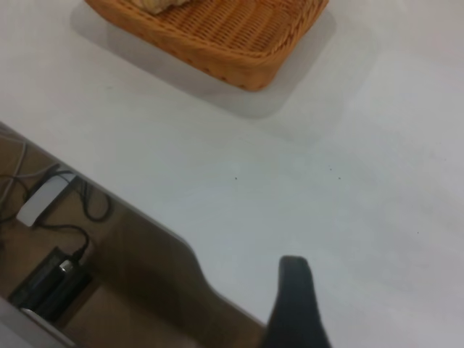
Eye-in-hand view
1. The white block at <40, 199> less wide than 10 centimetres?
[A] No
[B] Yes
B
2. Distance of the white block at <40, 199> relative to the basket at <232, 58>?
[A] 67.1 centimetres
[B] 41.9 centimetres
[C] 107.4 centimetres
C
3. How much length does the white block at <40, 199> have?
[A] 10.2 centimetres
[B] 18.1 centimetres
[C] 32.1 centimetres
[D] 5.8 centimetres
B
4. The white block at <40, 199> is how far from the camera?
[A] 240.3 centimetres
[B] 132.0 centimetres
B
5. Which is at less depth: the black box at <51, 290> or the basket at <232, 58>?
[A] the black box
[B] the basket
B
